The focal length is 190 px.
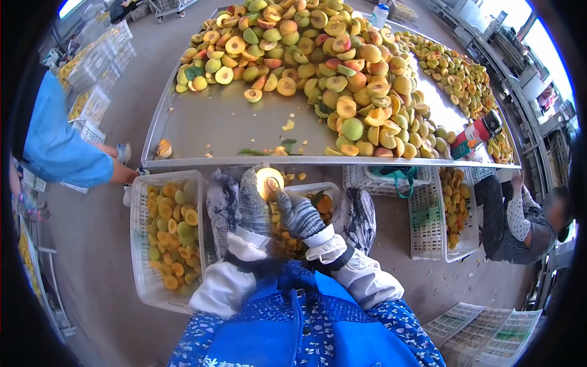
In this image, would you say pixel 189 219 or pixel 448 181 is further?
pixel 448 181

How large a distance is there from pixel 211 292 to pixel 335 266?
0.239 metres

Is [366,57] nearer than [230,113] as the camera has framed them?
Yes

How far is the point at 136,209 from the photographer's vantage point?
1.988ft

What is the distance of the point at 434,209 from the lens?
746 mm

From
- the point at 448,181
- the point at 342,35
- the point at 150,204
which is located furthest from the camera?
the point at 448,181

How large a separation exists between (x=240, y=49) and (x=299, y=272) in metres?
0.697

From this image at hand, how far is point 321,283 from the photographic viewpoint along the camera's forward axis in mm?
275

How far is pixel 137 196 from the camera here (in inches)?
24.54

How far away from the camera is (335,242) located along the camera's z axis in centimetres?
32.4

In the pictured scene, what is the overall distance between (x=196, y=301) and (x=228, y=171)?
17.39 inches

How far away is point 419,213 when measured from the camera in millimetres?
870

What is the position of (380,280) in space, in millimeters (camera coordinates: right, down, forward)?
(166, 206, 302)

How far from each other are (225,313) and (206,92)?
68.9cm

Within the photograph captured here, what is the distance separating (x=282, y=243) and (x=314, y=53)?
0.666 metres

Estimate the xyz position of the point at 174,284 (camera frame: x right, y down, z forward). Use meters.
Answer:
(-0.550, 0.488, 0.609)

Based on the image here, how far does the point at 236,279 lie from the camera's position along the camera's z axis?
0.950ft

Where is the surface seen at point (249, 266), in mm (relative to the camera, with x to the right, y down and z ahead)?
(-90, 173, 323)

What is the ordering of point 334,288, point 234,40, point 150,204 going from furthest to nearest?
point 150,204 > point 234,40 > point 334,288

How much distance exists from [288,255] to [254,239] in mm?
346

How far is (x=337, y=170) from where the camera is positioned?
0.950 metres

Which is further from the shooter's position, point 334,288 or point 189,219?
point 189,219

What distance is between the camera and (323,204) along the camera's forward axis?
67.2 cm
